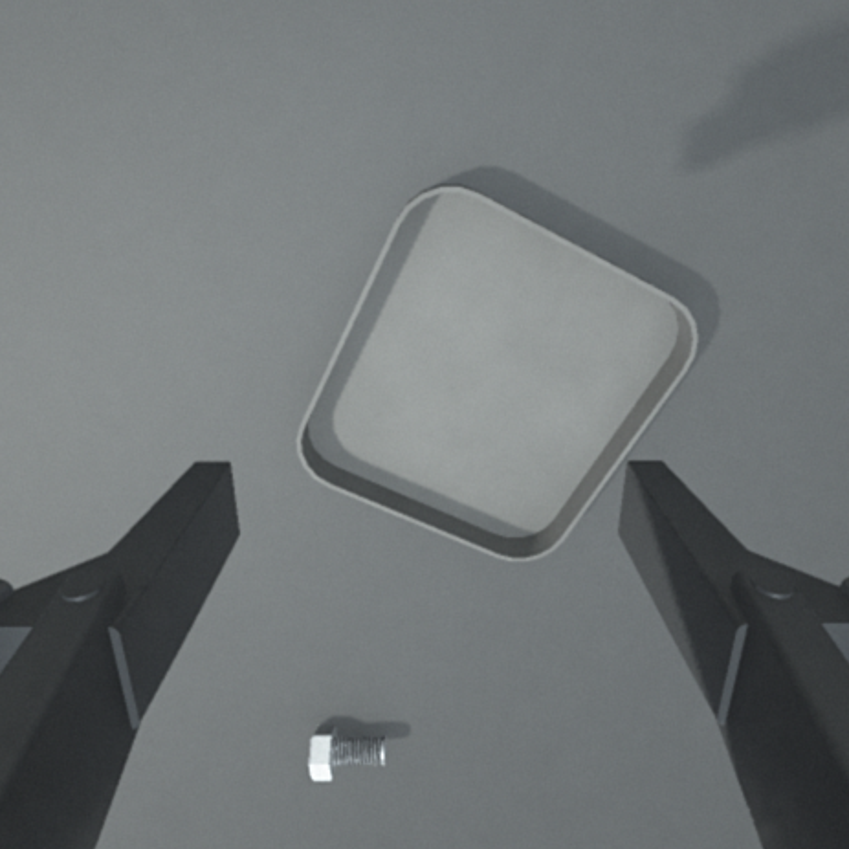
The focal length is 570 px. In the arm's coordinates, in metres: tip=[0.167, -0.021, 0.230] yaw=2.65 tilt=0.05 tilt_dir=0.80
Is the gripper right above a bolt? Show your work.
Bolt: at (341, 752)
Going straight down, the gripper lands at: (434, 289)
Offset right in the image ≈ -0.056 m
Offset up in the image ≈ -0.287 m
Image right, in the arm's axes = (cos(yaw), sin(yaw)) = (cos(2.65), sin(2.65)) = (-0.882, 0.472)
Image up, in the arm's axes = (-sin(yaw), cos(yaw)) = (-0.472, -0.882)
Move = offset right × image right + offset up × image up = -0.056 × (-0.882, 0.472) + (-0.287) × (-0.472, -0.882) = (0.185, 0.227) m
Goal = tip + move = (0.167, -0.021) + (0.185, 0.227) = (0.352, 0.206) m
Distance to move = √(0.185² + 0.227²) = 0.293 m
Lined up (within 0.02 m)? 0.293 ≥ 0.02, so no
